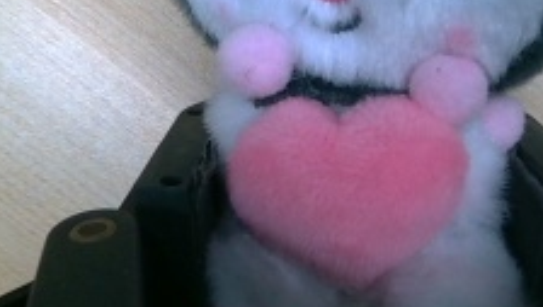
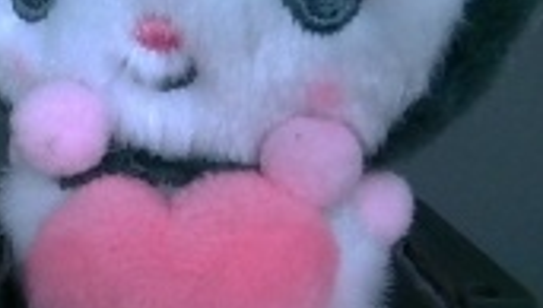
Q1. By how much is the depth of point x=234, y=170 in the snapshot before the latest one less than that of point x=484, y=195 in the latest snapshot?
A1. 87 millimeters

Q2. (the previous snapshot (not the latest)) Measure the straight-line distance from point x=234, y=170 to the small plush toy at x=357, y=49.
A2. 26 millimeters

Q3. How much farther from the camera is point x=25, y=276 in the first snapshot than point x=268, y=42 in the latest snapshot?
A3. 73 millimeters

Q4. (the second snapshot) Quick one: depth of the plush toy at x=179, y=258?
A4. 72 millimeters

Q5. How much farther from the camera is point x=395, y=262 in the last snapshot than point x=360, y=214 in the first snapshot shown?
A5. 20 millimeters

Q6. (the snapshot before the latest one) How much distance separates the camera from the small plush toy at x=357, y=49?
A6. 74 millimeters

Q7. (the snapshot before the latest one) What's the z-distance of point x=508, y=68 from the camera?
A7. 75 millimeters

